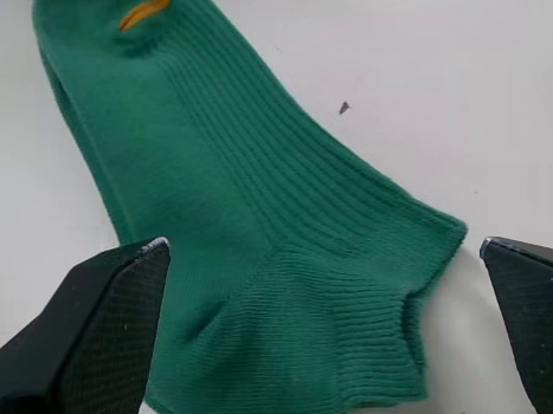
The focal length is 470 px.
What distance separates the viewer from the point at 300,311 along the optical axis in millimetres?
133

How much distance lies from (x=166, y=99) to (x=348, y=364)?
126mm

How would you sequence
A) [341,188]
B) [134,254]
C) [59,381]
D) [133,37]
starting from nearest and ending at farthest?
[59,381]
[134,254]
[341,188]
[133,37]

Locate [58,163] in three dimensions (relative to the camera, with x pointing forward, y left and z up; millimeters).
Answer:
(187, 87, 17)

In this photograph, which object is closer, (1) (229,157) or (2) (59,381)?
(2) (59,381)

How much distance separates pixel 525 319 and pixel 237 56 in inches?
6.02

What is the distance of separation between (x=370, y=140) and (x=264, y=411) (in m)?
0.099

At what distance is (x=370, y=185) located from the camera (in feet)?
0.497

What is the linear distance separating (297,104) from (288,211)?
48 millimetres

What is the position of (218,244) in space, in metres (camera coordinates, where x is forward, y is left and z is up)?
(0.152, 0.019, -0.012)

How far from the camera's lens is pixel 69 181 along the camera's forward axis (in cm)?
18.1

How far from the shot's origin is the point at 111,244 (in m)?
0.164

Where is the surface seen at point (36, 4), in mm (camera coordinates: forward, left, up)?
(219, 114, 96)

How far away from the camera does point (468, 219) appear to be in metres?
0.145

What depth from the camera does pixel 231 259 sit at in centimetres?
14.8

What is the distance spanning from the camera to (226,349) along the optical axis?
0.130 meters

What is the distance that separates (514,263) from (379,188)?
66 mm

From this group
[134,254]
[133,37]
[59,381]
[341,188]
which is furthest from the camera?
[133,37]

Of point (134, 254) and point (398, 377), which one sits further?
point (398, 377)

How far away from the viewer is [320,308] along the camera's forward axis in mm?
132

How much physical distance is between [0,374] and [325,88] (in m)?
0.157

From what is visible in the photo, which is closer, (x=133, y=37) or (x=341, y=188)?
(x=341, y=188)

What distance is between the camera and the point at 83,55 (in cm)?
20.5
